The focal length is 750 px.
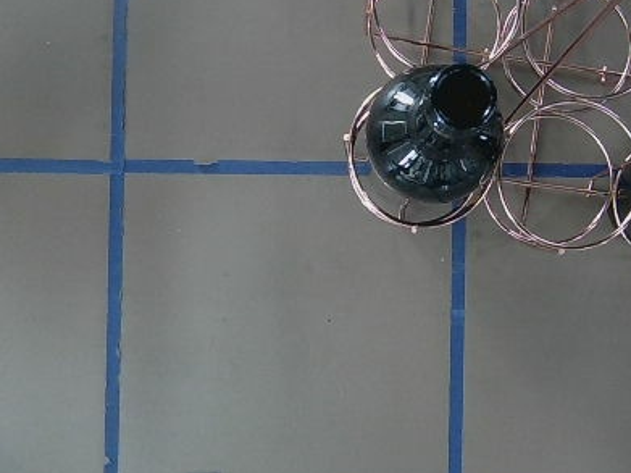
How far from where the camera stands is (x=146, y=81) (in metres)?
0.54

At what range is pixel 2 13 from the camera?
1.796 feet

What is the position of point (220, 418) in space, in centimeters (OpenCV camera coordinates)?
(-6.7, 12.9, 54.6)

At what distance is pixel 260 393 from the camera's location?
543mm

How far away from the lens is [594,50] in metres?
0.52

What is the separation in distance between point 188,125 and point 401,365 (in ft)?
0.75

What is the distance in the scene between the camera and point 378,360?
53.6cm

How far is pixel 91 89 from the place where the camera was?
54.5 centimetres

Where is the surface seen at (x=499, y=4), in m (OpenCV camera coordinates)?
(0.132, -0.168, 0.522)

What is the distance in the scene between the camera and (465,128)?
0.913 feet

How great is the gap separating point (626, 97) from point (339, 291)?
25.1 centimetres

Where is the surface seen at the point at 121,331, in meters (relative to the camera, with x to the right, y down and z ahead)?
(-0.136, 0.067, 0.549)

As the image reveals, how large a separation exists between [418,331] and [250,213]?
147mm

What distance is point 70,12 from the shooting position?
0.54 metres

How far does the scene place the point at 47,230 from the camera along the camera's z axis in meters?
0.55

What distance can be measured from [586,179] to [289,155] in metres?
0.21

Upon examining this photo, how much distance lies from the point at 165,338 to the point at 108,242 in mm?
78

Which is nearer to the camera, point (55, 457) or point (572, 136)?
point (572, 136)

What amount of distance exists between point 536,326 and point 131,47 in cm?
35.2
